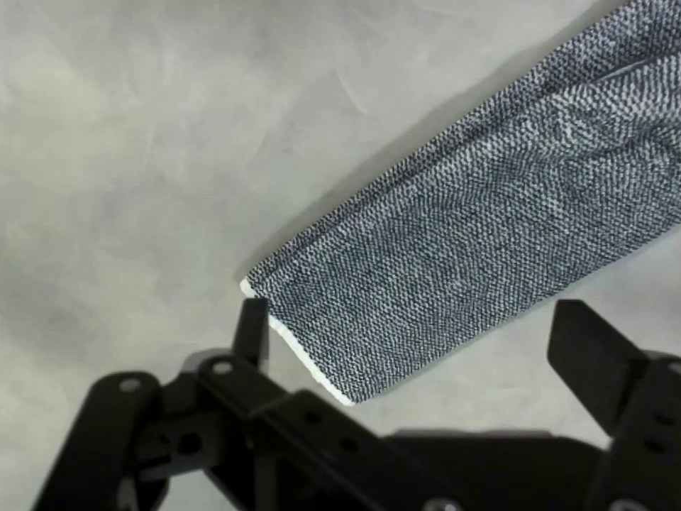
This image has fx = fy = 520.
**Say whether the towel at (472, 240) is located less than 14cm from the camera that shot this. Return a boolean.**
false

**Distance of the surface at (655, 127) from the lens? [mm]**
272mm

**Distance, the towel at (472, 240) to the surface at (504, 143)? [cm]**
7cm

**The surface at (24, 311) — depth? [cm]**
38cm

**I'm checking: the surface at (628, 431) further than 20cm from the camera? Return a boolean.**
false

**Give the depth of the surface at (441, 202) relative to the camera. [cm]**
31cm

